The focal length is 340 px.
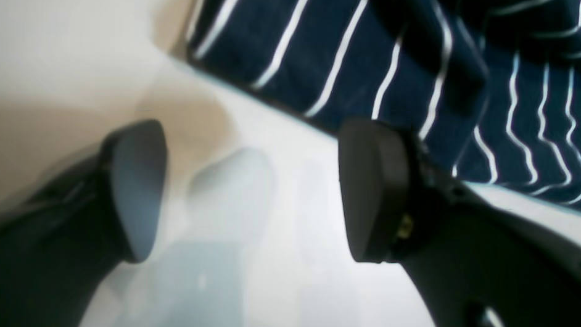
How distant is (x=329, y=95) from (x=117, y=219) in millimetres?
99

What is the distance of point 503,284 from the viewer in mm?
64

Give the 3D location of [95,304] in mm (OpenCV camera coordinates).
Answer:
(-70, 51, 115)

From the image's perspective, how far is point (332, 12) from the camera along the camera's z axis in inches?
5.97

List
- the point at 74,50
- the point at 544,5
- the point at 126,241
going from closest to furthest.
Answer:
the point at 126,241 < the point at 74,50 < the point at 544,5

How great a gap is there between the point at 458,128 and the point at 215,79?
12.0 centimetres

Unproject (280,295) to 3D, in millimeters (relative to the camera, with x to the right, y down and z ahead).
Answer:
(-4, 56, 143)

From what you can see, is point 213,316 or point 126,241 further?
point 213,316

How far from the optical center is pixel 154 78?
0.409 feet

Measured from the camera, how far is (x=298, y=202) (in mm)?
149

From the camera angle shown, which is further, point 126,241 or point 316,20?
point 316,20

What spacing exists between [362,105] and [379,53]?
2.9 cm

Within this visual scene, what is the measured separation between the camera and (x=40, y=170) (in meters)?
0.109

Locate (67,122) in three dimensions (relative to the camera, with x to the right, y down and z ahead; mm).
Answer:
(-80, -15, 112)

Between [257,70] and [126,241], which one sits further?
[257,70]

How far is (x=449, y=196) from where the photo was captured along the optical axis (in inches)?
2.95

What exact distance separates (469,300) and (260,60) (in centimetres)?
10.0

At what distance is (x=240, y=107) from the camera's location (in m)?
0.139

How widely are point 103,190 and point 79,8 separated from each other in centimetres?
8.4

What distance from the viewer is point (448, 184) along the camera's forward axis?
7.9 centimetres

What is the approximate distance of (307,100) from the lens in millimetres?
142

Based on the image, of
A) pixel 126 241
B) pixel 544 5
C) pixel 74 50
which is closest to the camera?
pixel 126 241
